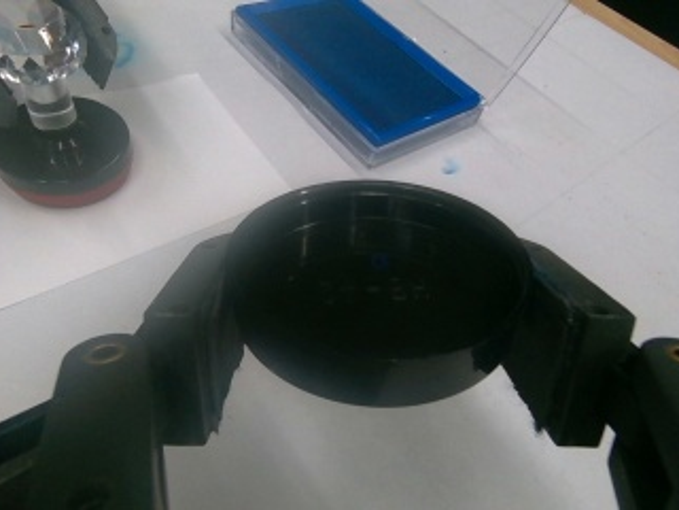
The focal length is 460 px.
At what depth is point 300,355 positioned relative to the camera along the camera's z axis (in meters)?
0.077

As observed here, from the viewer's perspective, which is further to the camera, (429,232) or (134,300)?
(134,300)

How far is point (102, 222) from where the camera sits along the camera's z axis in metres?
0.186

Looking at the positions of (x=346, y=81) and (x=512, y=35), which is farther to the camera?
(x=512, y=35)

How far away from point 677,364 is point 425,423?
0.109 meters

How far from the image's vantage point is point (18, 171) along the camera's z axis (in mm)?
172

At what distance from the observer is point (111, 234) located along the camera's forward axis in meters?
0.183

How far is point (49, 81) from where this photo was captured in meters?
0.158

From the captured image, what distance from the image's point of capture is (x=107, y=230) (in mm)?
183

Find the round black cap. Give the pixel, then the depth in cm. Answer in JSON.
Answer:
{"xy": [378, 287], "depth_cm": 11.0}

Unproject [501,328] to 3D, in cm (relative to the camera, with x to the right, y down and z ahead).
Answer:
(2.9, 1.3, 8.4)

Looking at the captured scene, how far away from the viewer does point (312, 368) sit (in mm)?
77

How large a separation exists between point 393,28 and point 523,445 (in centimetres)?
24.9

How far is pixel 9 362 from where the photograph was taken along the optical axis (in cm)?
14.7

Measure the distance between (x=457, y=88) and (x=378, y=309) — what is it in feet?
0.674

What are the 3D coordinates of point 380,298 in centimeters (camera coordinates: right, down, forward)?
(0.9, 1.0, 10.6)

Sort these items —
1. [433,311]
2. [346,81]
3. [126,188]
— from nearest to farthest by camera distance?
[433,311], [126,188], [346,81]

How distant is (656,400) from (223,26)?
0.299 m
